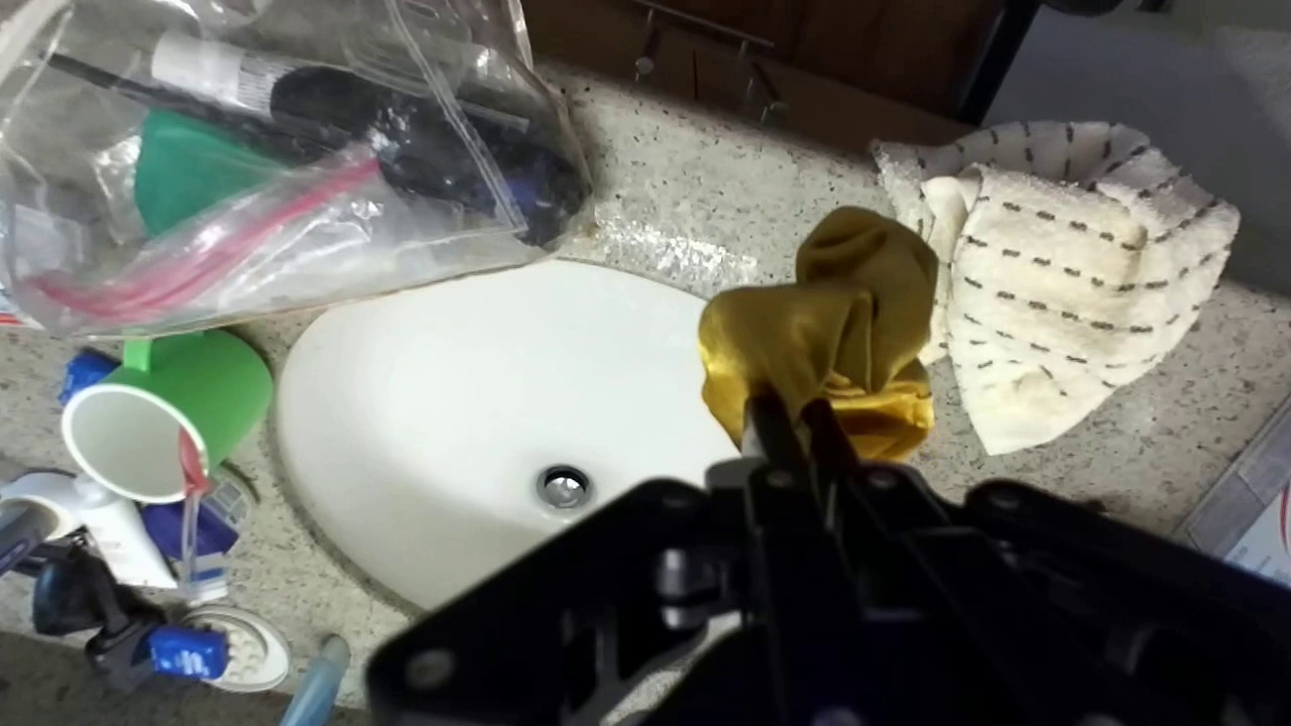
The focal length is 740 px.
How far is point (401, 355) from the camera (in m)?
0.512
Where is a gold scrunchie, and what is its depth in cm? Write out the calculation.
Location: (768, 328)
Edges: (699, 330), (929, 335)
Size in pixels = sqrt((929 - 699)**2 + (335 - 330)**2) = 230 px
Physical size ~ 5.1 cm
Distance from the camera = focal length * physical size / size in pixels = 740 * 5.1 / 230 = 16.4 cm
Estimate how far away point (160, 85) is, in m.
0.357
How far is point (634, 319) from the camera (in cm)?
46.5
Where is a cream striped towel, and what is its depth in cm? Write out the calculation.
Location: (1069, 282)
Edges: (1038, 121), (1109, 396)
Size in pixels = sqrt((1109 - 1038)**2 + (396 - 121)**2) = 284 px
Physical size ~ 16.0 cm
Distance from the camera = focal length * physical size / size in pixels = 740 * 16.0 / 284 = 41.7 cm
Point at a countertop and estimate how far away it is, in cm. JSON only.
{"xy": [695, 182], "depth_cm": 40.7}
